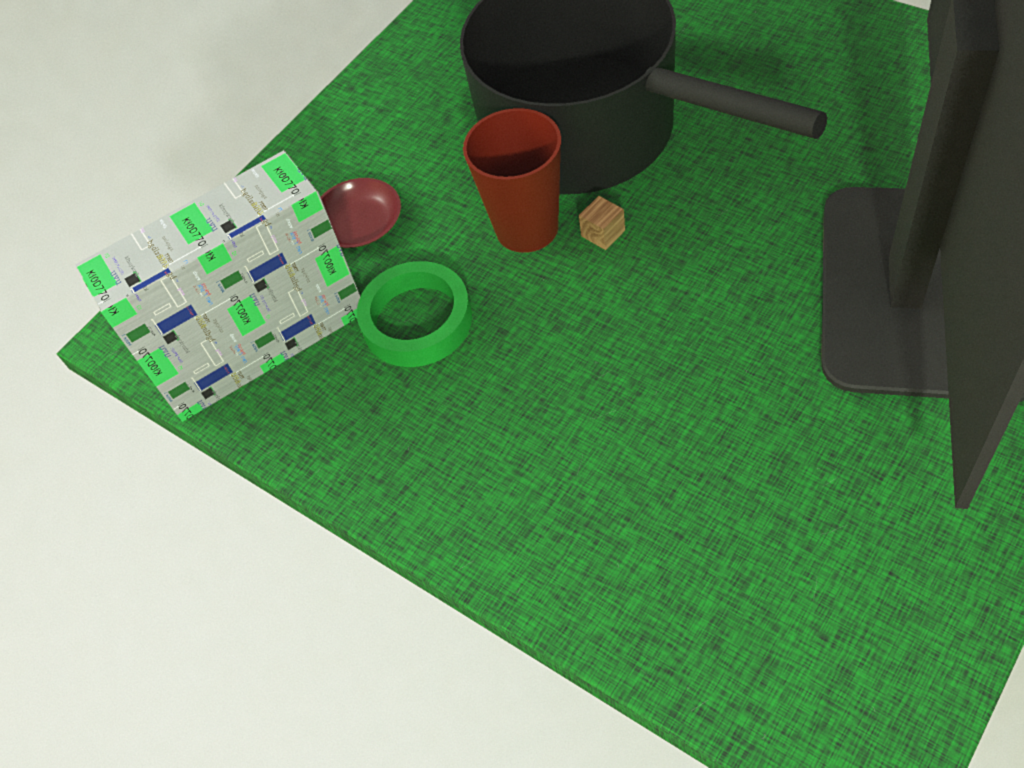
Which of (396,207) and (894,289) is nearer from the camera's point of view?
(894,289)

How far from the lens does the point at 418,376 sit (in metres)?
0.950

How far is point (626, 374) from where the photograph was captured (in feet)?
3.026

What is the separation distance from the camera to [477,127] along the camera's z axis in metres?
0.954

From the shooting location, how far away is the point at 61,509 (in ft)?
6.075

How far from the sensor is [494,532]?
2.812 feet

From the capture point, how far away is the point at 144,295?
0.835 meters

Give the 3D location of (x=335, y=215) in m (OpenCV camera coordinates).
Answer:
(-0.173, -0.165, 1.064)

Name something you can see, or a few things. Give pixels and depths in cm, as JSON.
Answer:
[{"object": "box", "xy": [226, 285], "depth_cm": 87.6}, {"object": "monitor", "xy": [953, 217], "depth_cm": 80.4}]

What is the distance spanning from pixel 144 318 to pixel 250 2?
1.941 m

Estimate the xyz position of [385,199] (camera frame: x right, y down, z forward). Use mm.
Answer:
(-124, -180, 1061)

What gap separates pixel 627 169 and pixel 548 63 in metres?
0.190

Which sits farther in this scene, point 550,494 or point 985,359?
point 550,494

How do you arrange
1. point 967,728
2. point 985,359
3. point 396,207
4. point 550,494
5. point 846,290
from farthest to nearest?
point 396,207
point 846,290
point 550,494
point 967,728
point 985,359

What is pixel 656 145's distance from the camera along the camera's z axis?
40.91 inches

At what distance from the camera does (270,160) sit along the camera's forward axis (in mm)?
889

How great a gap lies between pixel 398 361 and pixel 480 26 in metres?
0.349

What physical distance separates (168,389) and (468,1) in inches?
23.06
